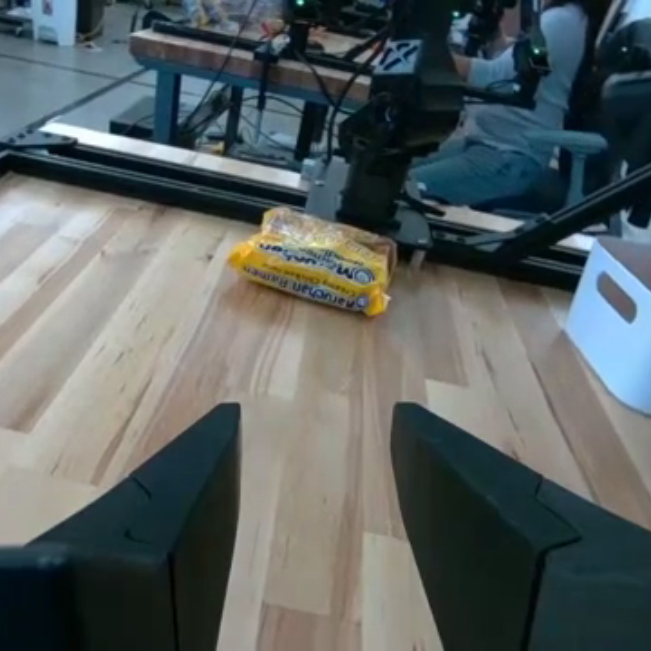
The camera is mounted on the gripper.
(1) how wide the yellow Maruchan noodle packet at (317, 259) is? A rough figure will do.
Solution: Somewhere near 12 centimetres.
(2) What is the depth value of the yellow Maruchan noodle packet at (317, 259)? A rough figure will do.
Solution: Looks like 46 centimetres.
